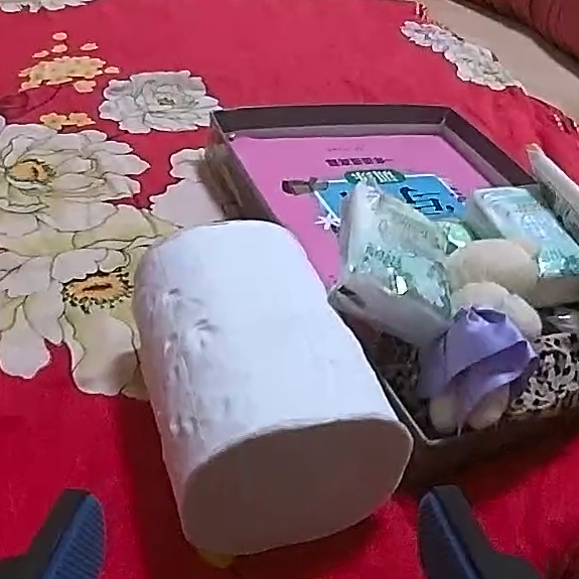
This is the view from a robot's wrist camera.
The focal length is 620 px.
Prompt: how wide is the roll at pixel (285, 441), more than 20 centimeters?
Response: No

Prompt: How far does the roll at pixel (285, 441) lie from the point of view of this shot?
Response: ~0.202 meters

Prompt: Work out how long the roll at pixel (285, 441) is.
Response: ~0.143 meters

